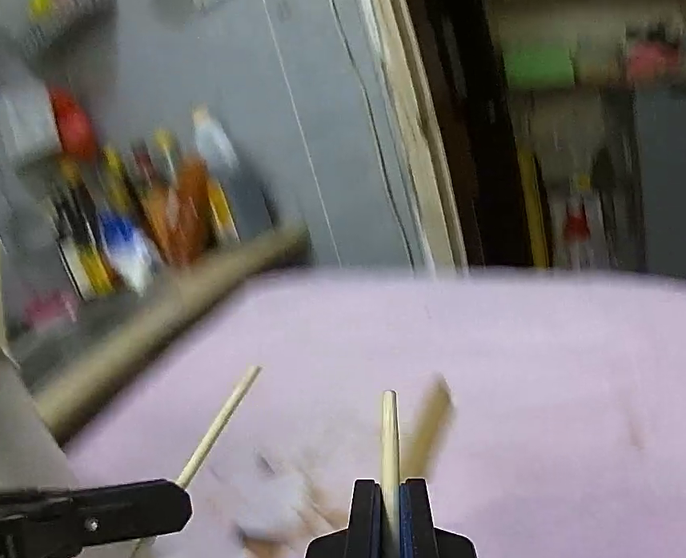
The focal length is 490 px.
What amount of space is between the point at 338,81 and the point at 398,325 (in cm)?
51.1

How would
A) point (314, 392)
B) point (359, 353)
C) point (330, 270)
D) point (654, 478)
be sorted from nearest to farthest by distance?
1. point (654, 478)
2. point (314, 392)
3. point (359, 353)
4. point (330, 270)

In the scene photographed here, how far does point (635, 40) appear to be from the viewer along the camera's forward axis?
1.433 meters

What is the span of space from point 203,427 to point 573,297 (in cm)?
29.6

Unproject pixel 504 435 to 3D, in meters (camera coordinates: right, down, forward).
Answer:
(0.085, 0.081, 0.240)

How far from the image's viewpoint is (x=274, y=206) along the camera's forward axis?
0.893 m

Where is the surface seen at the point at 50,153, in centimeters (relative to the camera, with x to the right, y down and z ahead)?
(-66.2, -31.2, 95.9)

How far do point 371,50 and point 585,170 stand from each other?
136.9 cm

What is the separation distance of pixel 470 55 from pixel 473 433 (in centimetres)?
139.7

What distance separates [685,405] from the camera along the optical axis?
209mm

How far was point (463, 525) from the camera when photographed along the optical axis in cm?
19.2

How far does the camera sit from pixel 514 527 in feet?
0.593

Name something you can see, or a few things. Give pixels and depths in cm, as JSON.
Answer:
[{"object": "doorway", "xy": [587, 71], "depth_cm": 159.1}]

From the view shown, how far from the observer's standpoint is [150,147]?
0.964 meters

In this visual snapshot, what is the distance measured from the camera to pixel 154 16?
0.828 meters

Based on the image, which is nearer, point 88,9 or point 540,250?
point 88,9

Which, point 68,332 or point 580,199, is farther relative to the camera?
point 580,199

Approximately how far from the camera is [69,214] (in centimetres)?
89.2
